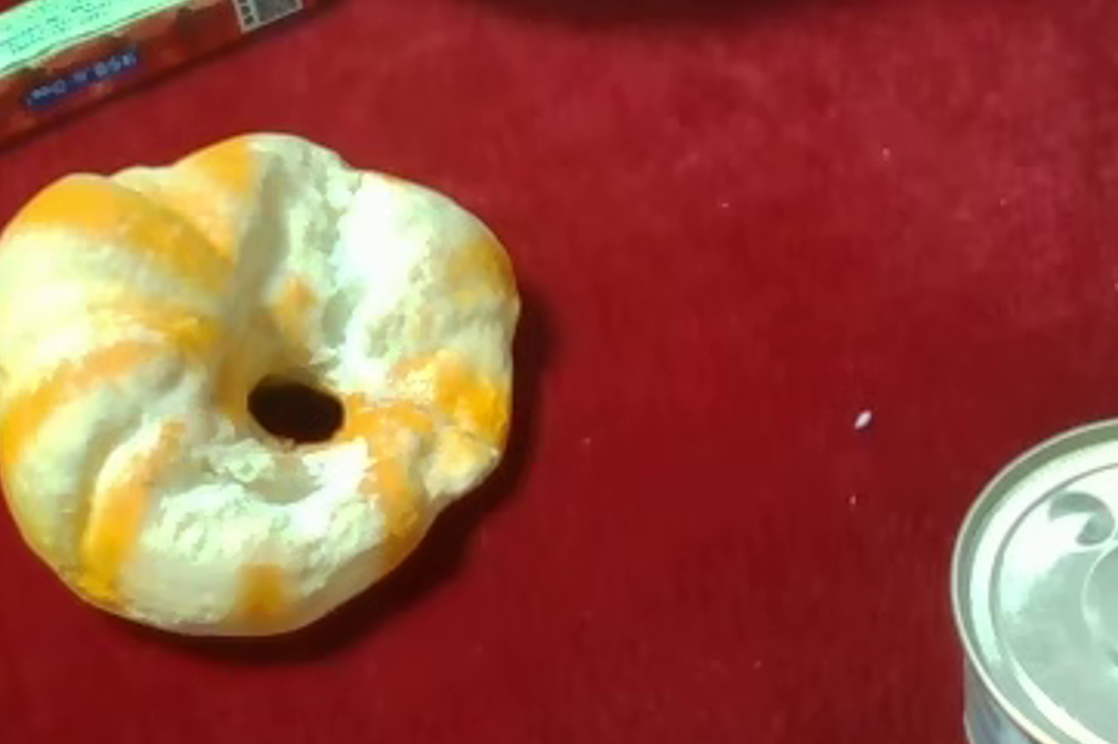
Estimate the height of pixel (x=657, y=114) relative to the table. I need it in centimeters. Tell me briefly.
Its height is 0.0 cm.
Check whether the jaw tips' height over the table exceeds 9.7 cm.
Yep.
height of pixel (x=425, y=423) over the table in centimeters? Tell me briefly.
It's 1.5 cm up.
